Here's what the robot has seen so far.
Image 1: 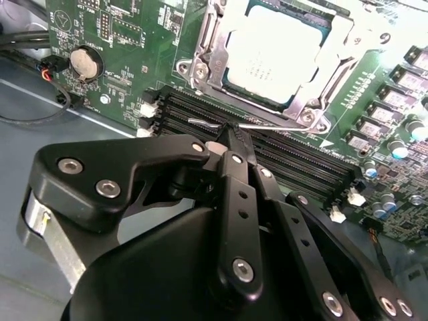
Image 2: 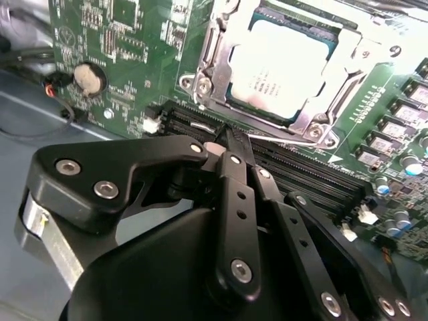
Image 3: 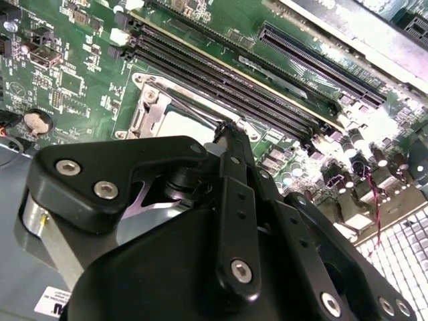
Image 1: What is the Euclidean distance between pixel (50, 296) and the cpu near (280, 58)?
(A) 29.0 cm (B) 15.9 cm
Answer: B
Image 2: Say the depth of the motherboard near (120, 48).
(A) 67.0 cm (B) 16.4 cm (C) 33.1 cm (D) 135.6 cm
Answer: B
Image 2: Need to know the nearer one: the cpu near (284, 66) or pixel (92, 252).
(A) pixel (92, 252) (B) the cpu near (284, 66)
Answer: A
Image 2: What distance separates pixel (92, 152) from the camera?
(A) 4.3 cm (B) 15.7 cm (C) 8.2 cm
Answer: C
